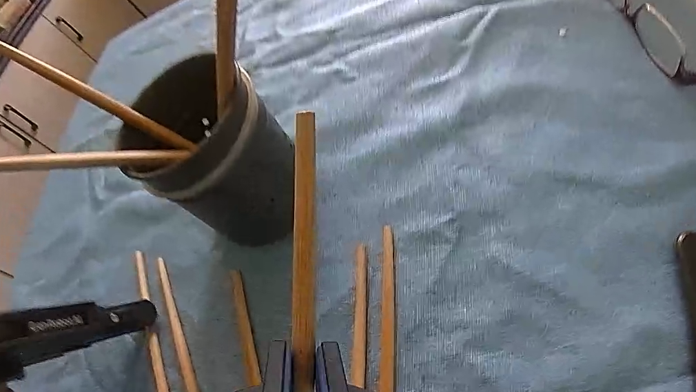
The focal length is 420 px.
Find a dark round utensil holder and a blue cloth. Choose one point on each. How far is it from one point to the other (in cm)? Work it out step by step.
Dark round utensil holder: at (236, 179), depth ≈ 21.0 cm
Blue cloth: at (497, 116), depth ≈ 22.9 cm
Offset across the image ≈ 15.8 cm
Depth offset = 22.9 - 21.0 = 1.9 cm
Total distance = √(offset across the image² + depth offset²) = √(15.8² + 1.9²) = 15.9 cm
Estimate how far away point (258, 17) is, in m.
0.387
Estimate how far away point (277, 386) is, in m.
0.094
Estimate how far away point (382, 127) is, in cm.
26.4
